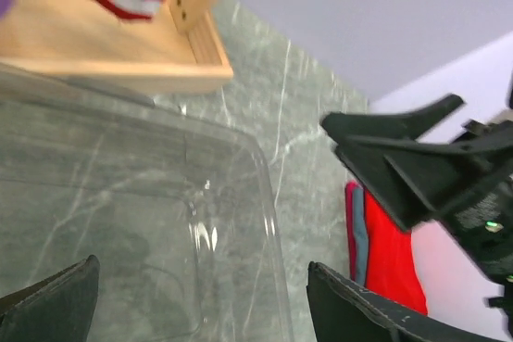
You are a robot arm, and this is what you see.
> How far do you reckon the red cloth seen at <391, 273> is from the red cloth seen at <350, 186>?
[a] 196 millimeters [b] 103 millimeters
[a] 196 millimeters
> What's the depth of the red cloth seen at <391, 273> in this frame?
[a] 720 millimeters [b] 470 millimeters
[a] 720 millimeters
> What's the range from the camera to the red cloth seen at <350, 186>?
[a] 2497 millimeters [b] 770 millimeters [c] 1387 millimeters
[b] 770 millimeters
